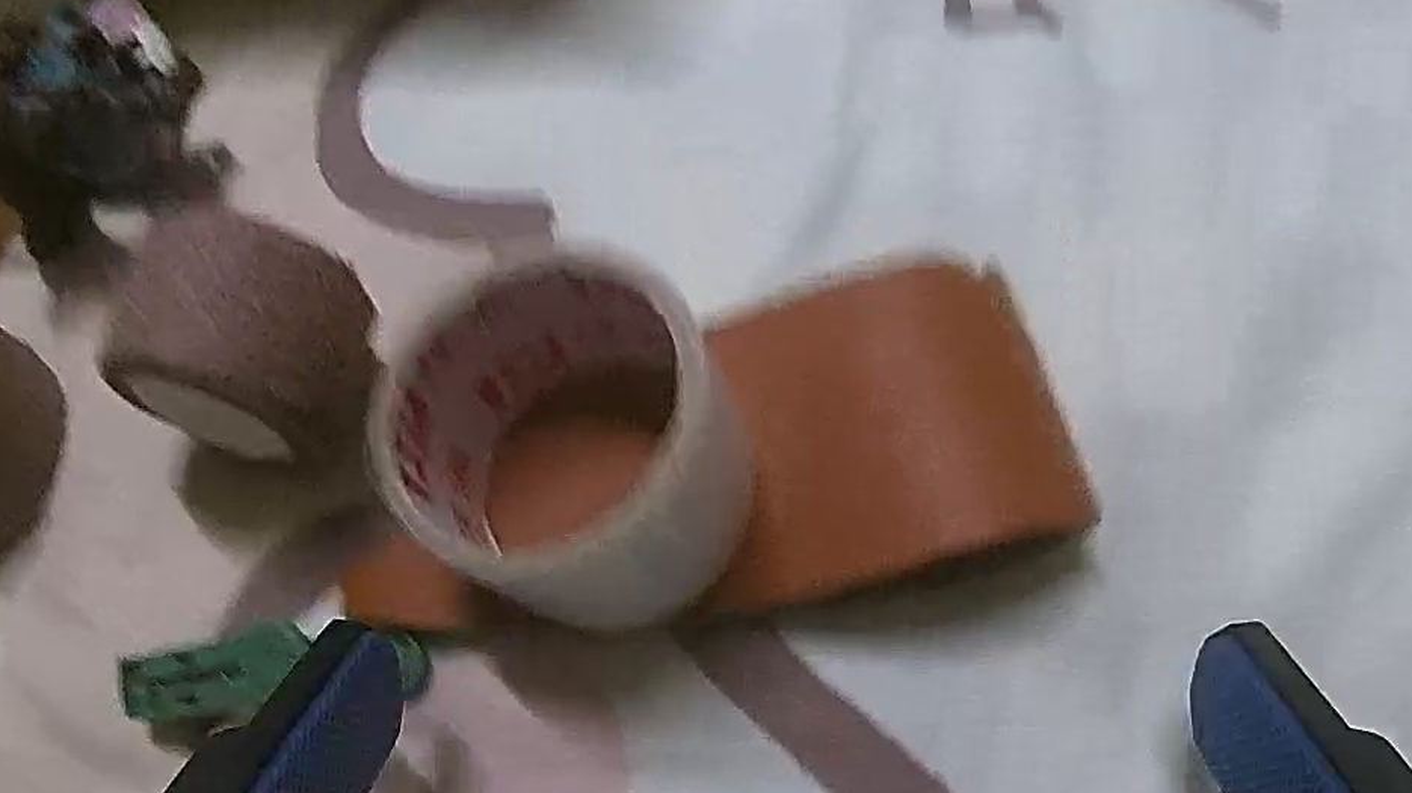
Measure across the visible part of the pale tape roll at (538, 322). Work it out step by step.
Real size ≈ 5.0 cm
Opposite edges: (477, 273), (638, 625)
Size in the image = √((638 − 477)² + (625 − 273)²) = 387 px
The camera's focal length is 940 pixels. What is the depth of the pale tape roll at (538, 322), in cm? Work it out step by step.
Distance = focal length × real size / size in the image = 940 × 5.0 / 387 = 12.1 cm
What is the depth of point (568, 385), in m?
0.137
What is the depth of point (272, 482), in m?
0.138
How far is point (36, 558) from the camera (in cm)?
13.0
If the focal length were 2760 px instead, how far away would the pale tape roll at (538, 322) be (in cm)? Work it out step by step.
Distance = focal length × real size / size in the image = 2760 × 5.0 / 387 = 35.7 cm
